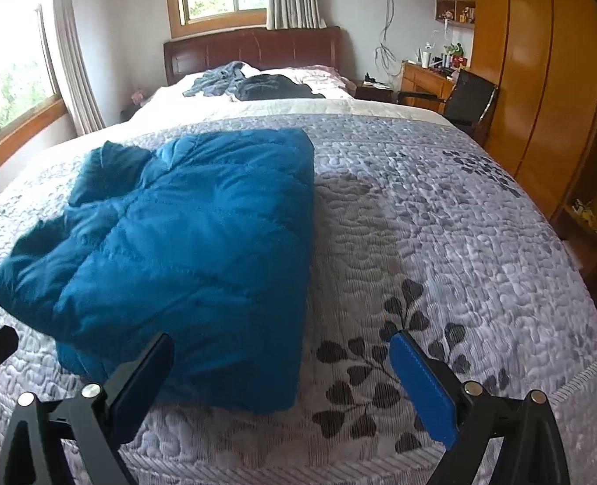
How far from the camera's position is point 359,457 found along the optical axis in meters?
0.16

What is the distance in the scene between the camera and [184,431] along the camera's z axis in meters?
0.17

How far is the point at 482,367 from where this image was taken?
7.83 inches

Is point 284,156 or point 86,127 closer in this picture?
point 284,156

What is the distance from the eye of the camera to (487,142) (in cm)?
134.7

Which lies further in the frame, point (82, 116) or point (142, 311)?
point (82, 116)

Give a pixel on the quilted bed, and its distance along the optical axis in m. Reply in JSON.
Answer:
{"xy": [435, 238], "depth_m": 0.319}

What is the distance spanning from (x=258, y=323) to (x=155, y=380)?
6.7 cm

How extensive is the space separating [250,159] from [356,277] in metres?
0.16

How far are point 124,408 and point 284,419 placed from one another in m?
0.16

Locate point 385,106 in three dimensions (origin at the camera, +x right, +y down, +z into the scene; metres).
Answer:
(0.266, -0.409, 0.706)

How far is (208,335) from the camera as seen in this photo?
12.7 centimetres

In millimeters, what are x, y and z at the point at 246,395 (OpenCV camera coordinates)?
(-28, 86, 133)

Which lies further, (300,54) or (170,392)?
(300,54)

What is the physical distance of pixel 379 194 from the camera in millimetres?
380

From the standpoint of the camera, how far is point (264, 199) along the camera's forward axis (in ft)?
0.63

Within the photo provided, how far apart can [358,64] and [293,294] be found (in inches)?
118.92

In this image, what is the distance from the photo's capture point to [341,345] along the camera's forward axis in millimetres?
226
